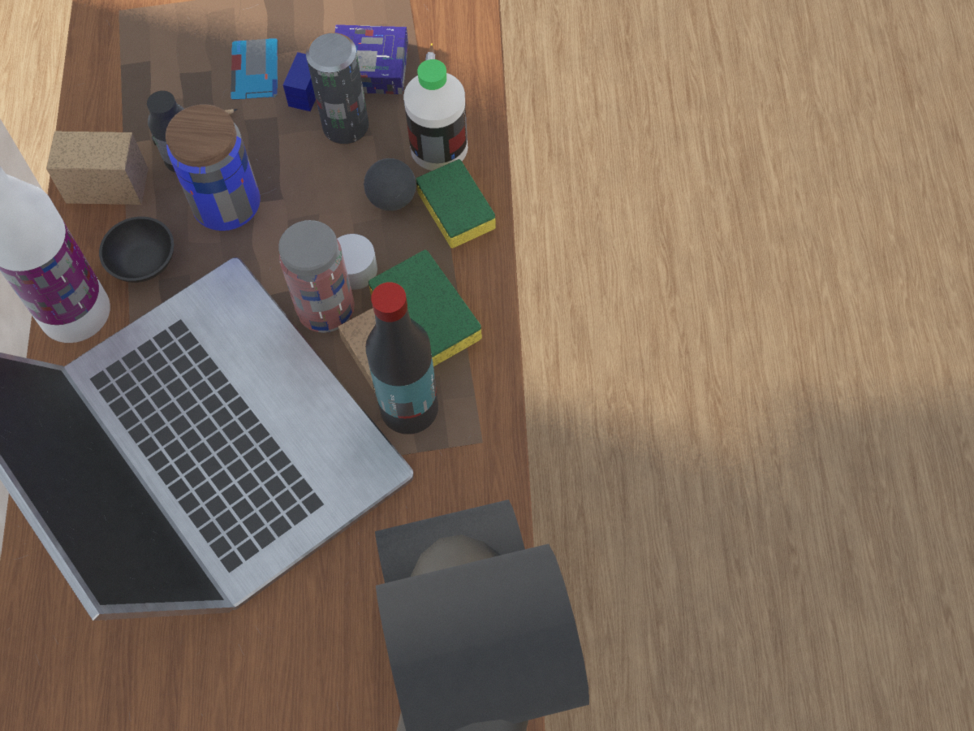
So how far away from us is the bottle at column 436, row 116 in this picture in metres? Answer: 1.34
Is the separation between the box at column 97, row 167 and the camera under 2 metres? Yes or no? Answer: Yes
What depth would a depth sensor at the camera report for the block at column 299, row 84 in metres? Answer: 1.44
